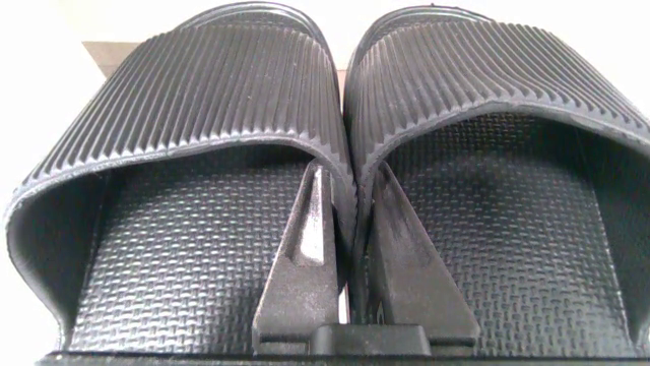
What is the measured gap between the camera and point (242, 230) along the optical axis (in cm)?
11.4

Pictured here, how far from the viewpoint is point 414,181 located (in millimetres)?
129

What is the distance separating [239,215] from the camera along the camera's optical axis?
118 millimetres

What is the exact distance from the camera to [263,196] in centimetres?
12.2

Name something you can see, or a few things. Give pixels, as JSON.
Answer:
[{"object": "black slippers", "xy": [203, 112]}]

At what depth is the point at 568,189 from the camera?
0.415ft

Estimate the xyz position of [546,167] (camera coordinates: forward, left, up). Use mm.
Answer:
(131, -88, 6)

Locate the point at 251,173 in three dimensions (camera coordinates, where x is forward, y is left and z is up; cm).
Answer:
(12.5, 2.7, 0.3)

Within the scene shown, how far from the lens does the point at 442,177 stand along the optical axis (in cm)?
13.1

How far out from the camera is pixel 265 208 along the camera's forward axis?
0.12 m

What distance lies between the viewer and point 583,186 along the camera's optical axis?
0.12m
